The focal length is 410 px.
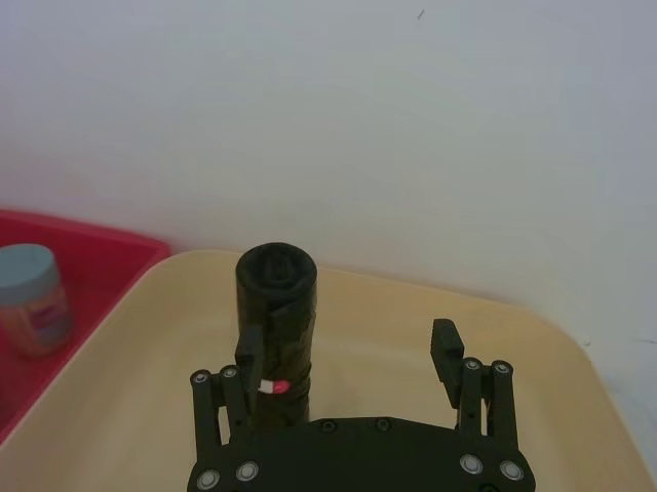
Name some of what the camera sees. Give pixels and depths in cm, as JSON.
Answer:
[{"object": "garbage bag", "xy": [277, 302], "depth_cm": 18.5}]

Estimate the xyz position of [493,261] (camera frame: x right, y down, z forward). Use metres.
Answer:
(0.131, 0.013, 0.325)

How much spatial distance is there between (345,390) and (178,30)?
0.948 ft

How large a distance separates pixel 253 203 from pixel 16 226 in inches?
8.57

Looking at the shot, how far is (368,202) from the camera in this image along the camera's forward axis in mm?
305

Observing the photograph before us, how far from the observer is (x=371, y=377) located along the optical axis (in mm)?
338

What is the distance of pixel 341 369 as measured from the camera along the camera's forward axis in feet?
1.129

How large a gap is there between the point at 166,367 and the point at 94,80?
0.228 metres

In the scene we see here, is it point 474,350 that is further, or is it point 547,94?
point 474,350

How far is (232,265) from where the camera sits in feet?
1.134

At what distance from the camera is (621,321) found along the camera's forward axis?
0.340 meters

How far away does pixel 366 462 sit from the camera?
9.5cm

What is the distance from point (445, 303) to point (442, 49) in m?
0.187

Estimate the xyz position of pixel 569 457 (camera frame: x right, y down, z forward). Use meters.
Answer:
(0.174, 0.155, 0.291)

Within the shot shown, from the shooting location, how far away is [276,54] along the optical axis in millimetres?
257

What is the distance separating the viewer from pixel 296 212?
1.052ft

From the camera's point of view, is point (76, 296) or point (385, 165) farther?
point (76, 296)
